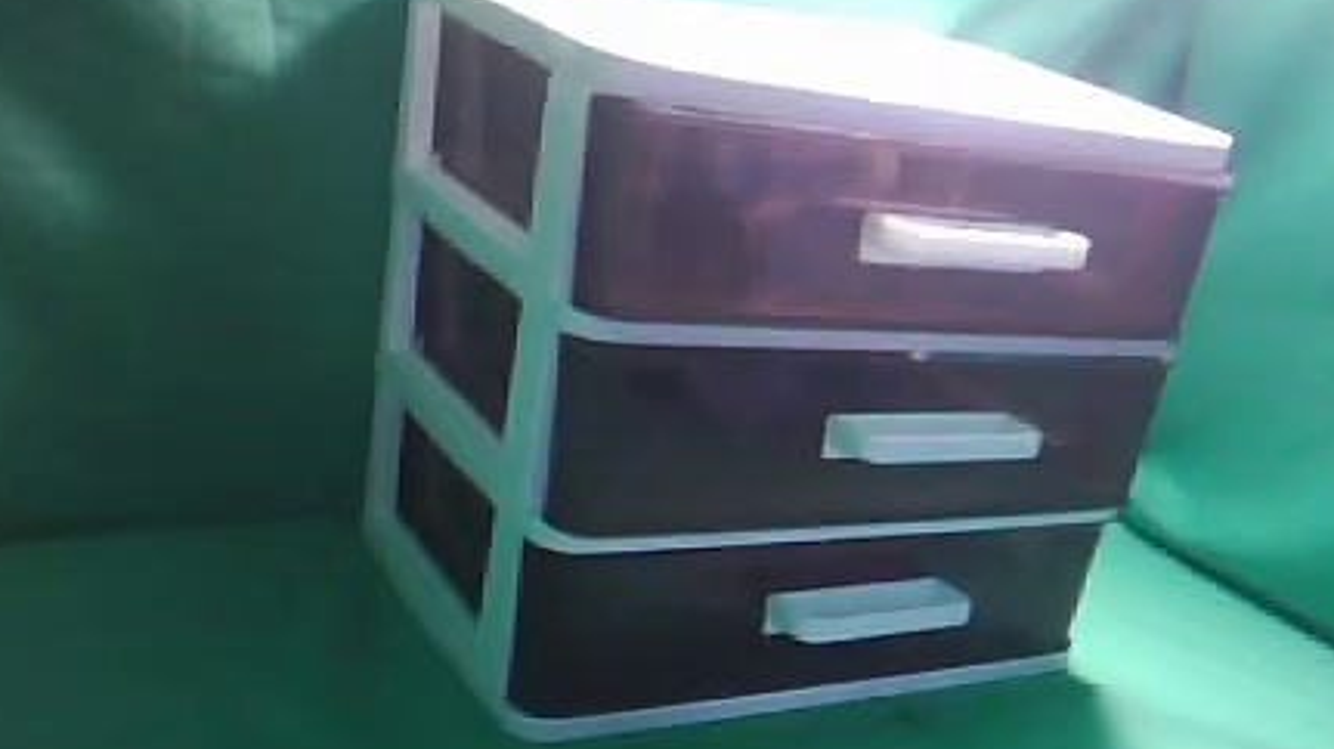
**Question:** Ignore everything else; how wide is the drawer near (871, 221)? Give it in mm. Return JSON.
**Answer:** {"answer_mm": 79}

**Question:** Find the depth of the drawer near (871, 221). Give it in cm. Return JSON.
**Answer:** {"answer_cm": 64.0}

